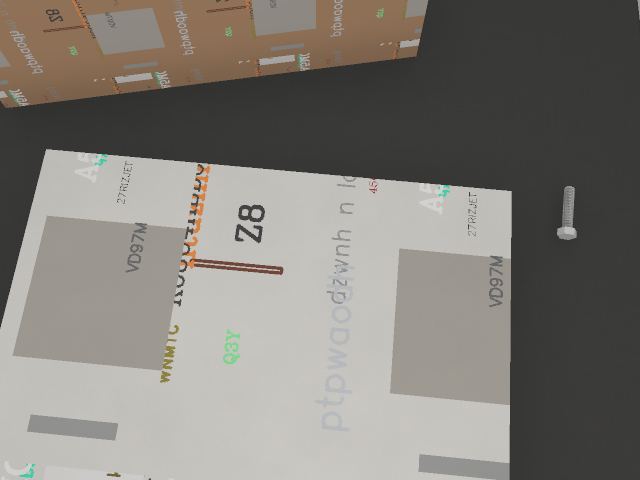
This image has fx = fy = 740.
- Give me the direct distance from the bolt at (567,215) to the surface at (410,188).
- 7.7 cm
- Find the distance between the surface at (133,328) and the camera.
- 31.5 cm
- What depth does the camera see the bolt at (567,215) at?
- 34.7 cm
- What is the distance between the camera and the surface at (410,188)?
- 33.9 cm
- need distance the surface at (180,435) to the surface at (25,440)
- 6.3 cm
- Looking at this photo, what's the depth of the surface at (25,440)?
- 29.9 cm
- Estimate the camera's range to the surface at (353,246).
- 32.9 cm
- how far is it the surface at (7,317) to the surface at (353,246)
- 15.3 cm
